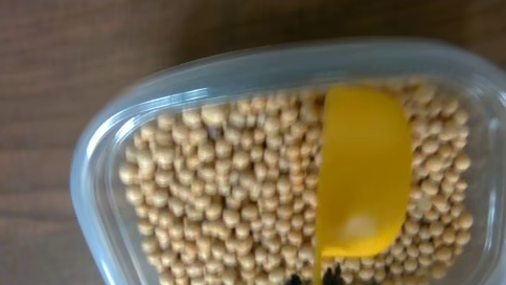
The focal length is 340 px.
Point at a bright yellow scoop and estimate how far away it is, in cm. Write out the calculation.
Location: (365, 167)
Endpoints: (316, 195), (406, 203)
Size in pixels = sqrt((406 - 316)**2 + (203 - 195)**2) = 90 px
True size ~ 3.4 cm
Distance from the camera = focal length * true size / size in pixels = 340 * 3.4 / 90 = 12.8 cm
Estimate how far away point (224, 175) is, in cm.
13.3
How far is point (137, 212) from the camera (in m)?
0.13
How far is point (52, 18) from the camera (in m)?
0.16
